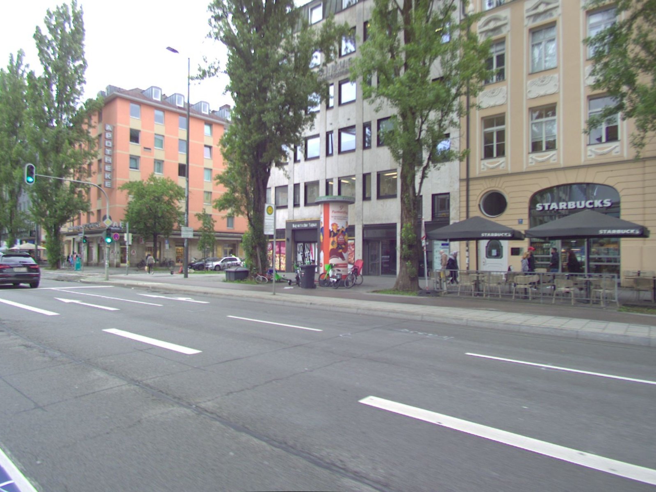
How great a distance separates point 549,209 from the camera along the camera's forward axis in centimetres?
2107

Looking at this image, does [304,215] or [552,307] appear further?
[304,215]

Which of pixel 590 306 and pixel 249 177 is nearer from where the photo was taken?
pixel 590 306

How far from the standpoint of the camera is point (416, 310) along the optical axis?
35.8 feet

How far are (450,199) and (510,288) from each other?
1067cm

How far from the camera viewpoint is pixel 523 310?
1129 cm

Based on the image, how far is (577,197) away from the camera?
71.6 feet

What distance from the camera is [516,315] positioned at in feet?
33.3

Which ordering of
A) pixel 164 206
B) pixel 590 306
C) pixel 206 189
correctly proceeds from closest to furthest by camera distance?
1. pixel 590 306
2. pixel 164 206
3. pixel 206 189

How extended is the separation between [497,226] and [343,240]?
23.2 feet

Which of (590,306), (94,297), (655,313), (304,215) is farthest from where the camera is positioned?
(304,215)

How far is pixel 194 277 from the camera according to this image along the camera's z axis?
91.2 ft

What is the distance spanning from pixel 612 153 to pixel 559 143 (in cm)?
218

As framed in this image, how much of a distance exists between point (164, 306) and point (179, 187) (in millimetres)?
35443

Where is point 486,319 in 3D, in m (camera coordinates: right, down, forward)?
(3.56, 1.61, 9.60)

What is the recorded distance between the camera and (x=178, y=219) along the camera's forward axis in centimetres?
4230

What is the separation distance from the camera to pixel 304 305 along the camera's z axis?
41.7ft

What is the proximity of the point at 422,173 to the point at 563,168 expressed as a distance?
849 cm

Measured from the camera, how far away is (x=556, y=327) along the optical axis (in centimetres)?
868

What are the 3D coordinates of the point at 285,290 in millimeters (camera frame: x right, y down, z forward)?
(-1870, 1868, 17691)

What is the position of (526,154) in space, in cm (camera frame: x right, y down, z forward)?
(995, -450, 2151)

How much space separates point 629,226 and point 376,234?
17.9 metres

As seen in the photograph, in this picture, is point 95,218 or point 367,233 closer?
point 367,233
